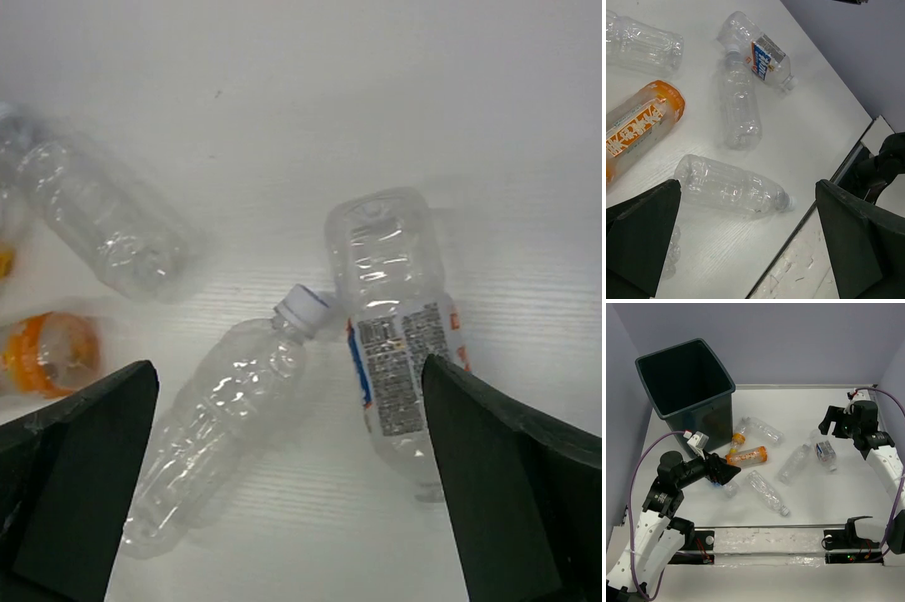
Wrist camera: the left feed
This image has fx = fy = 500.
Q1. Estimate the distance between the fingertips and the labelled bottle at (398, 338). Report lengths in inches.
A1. about 5.0 inches

